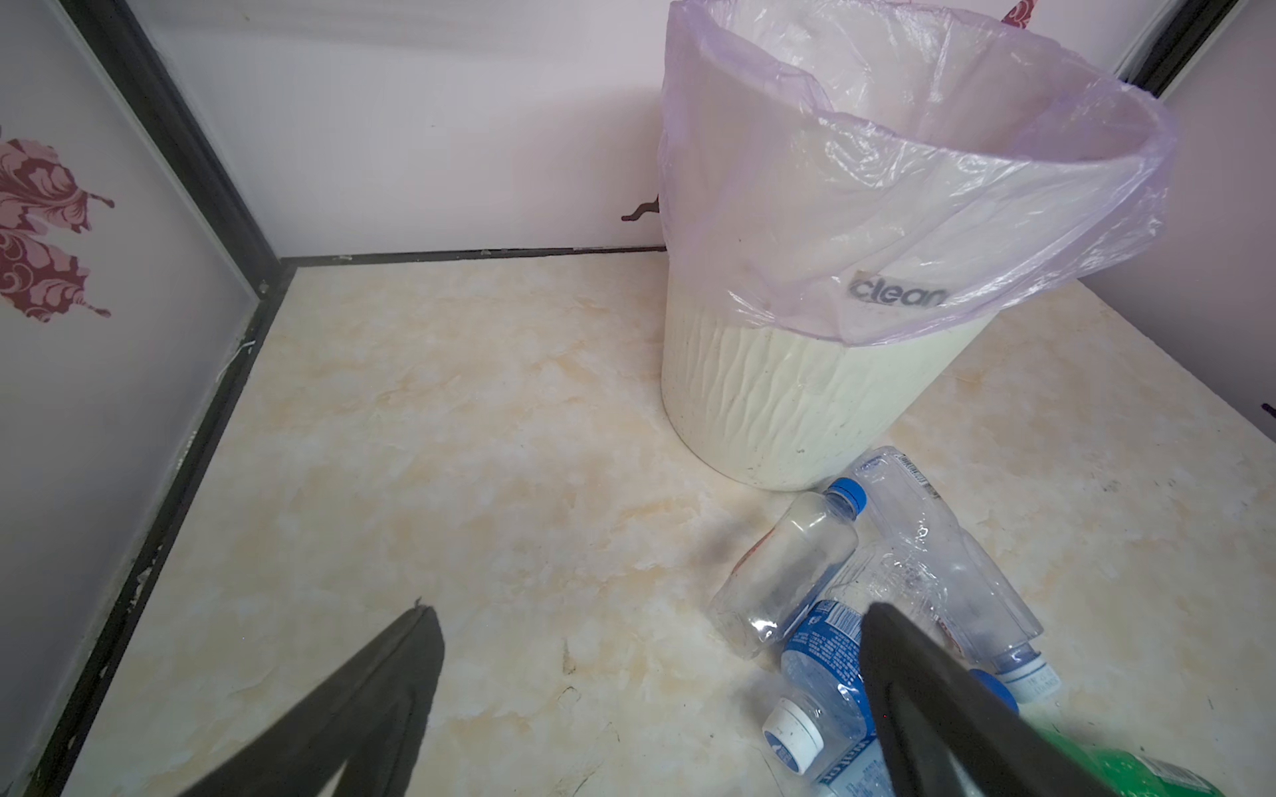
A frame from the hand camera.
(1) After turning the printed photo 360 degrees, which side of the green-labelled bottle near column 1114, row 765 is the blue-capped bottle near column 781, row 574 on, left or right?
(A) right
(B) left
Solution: B
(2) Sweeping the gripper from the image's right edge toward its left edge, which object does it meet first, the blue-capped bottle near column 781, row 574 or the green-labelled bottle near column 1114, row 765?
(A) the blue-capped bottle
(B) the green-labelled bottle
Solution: B
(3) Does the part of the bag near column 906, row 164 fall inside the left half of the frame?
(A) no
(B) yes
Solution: A
